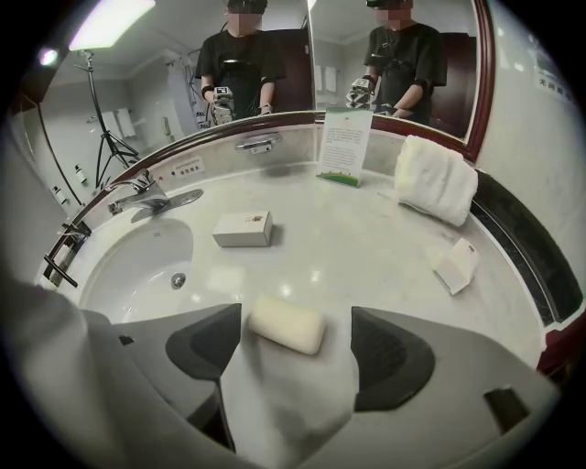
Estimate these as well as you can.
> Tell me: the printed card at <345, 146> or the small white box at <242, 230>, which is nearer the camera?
small white box
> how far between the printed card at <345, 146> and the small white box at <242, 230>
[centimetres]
23.9
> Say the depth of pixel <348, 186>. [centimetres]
25.3
